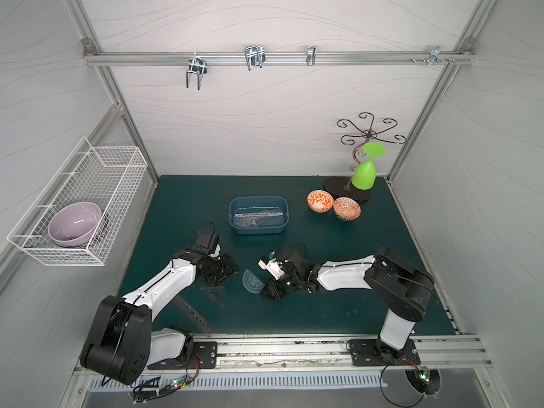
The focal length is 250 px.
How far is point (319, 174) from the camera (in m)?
1.273
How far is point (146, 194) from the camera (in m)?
1.203
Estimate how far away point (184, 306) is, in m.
0.848
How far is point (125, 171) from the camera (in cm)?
70.1
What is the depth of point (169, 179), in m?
1.229
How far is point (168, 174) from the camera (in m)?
1.232
